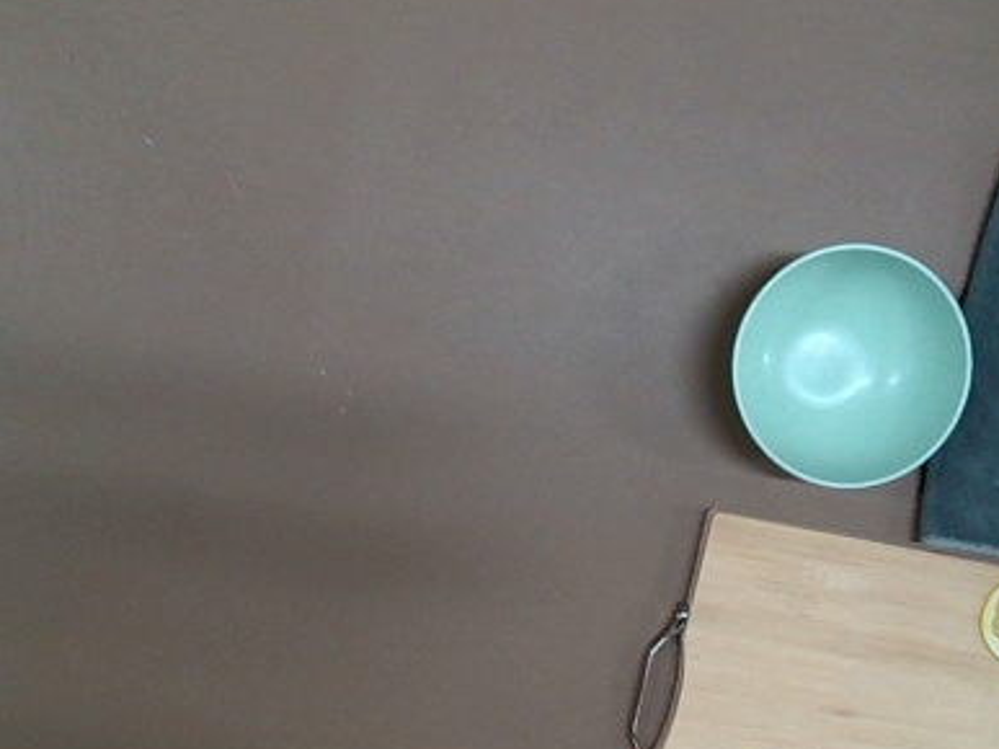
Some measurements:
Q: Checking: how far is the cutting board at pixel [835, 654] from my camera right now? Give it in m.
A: 0.600
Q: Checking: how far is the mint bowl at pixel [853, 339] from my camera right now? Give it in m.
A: 0.579
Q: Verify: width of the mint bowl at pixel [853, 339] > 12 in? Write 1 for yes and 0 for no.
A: 0
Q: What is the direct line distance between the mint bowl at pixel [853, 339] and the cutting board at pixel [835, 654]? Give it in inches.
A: 7.4
